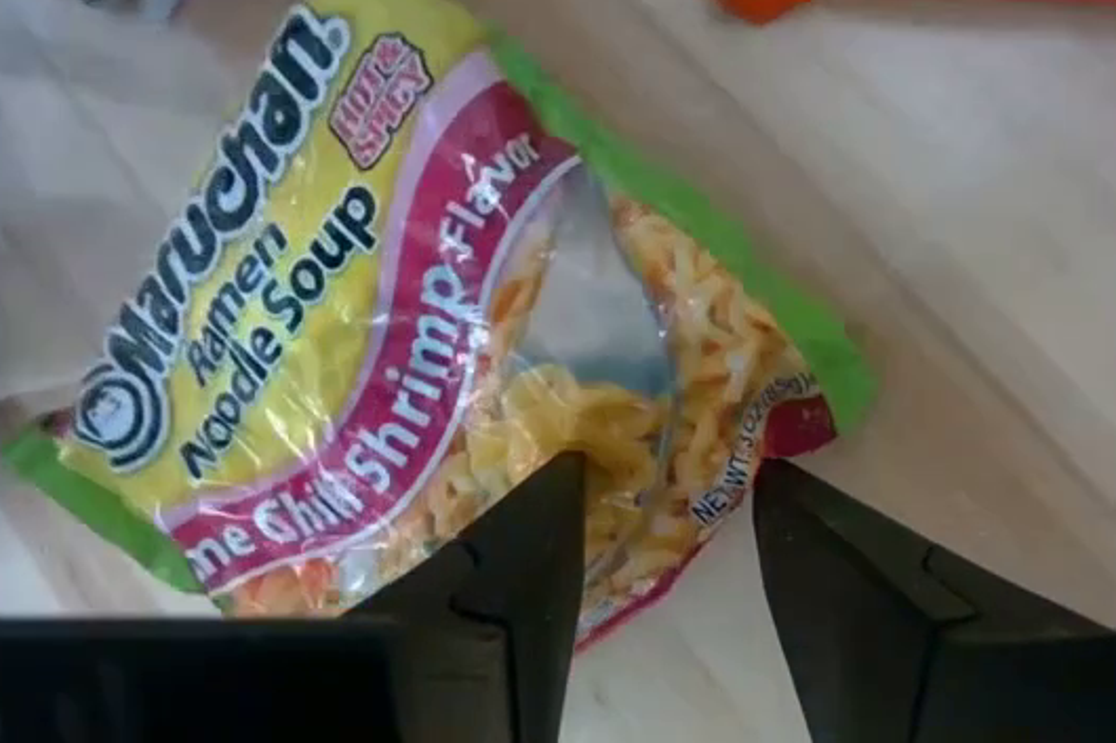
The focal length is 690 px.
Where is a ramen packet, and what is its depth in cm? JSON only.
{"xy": [382, 339], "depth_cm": 10.2}
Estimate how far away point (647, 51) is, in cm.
12.9
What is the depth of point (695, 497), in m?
0.100
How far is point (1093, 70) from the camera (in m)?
0.104
